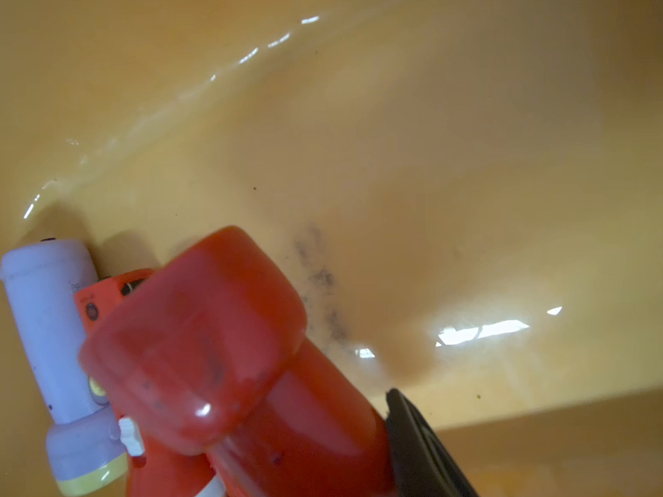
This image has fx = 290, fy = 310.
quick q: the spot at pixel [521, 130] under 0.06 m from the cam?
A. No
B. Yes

A.

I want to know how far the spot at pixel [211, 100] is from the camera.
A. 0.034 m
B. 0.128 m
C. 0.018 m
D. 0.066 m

B.

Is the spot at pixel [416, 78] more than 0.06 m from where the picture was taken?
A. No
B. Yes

B.

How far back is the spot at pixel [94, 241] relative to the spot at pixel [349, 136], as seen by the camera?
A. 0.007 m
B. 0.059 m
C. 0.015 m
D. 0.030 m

D.

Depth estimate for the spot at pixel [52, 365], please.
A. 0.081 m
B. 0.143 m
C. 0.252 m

B.

